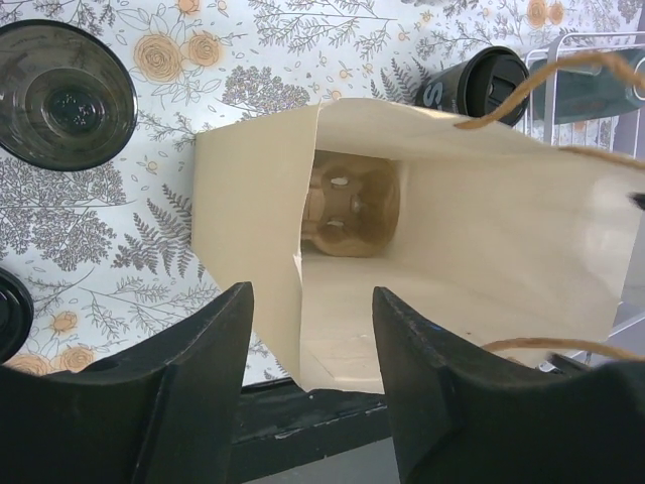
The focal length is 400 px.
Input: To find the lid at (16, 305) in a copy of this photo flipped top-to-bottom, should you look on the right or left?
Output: Left.
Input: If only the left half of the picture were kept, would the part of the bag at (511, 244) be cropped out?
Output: Yes.
